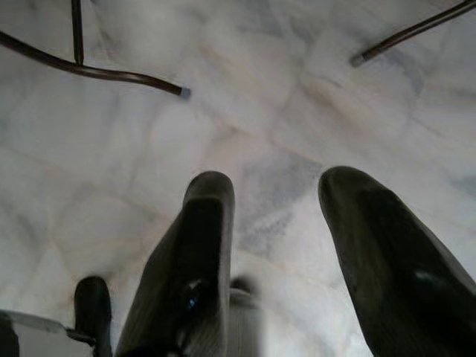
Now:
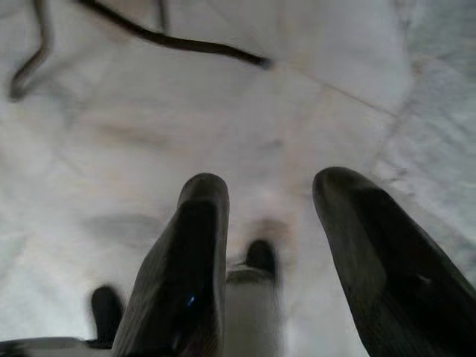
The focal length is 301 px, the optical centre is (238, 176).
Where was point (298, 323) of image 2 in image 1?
hidden
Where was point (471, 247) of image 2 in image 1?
out of view
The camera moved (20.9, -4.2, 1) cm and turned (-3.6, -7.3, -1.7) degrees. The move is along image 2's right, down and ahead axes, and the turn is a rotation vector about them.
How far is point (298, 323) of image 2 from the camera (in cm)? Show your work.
Same point in image 1: hidden, so can't triangulate
Estimated depth ≈ 60.2 cm
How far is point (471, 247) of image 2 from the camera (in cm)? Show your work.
Same point in image 1: out of view, so can't triangulate
Estimated depth ≈ 59.0 cm
